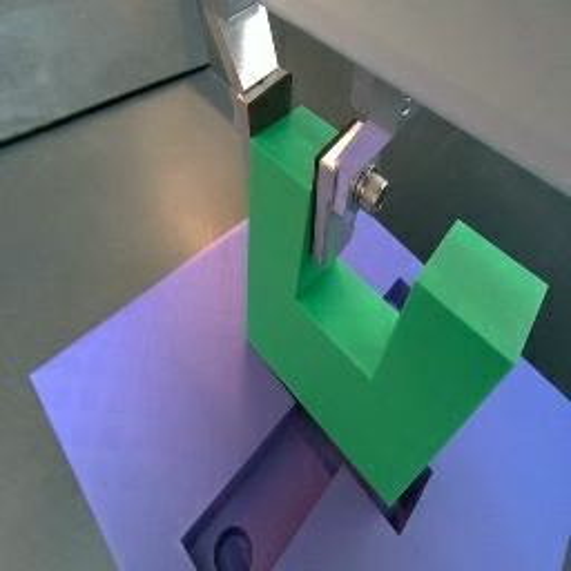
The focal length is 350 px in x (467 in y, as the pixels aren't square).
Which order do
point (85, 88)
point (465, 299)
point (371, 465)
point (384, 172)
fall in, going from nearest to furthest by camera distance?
point (465, 299) → point (371, 465) → point (384, 172) → point (85, 88)

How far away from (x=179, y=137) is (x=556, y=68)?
365mm

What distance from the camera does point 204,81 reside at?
0.436 metres

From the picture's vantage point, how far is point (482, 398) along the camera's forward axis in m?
0.100

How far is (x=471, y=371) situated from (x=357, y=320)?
0.054 metres

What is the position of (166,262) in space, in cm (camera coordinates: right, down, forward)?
(-9.5, -1.5, 29.1)

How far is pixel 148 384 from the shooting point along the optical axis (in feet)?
0.599

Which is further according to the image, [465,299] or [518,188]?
[518,188]

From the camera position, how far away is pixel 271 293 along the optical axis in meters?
0.159

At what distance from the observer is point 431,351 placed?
0.106 meters

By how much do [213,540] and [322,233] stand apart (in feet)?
0.420

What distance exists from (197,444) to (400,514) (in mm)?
115

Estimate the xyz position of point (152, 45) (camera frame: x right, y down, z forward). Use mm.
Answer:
(-149, -212, 407)

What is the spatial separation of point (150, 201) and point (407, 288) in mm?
231

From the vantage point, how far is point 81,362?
0.183 metres

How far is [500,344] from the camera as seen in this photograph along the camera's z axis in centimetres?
9.2

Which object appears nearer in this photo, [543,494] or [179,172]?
[543,494]

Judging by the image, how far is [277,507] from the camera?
184 mm

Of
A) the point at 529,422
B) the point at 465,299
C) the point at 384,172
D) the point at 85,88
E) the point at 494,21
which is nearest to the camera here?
the point at 494,21

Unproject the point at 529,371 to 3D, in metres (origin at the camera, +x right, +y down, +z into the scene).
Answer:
(0.162, 0.042, 0.223)

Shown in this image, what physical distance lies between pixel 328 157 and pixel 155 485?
0.133m

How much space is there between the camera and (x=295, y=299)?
0.488ft

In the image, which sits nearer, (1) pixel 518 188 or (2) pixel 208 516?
(2) pixel 208 516
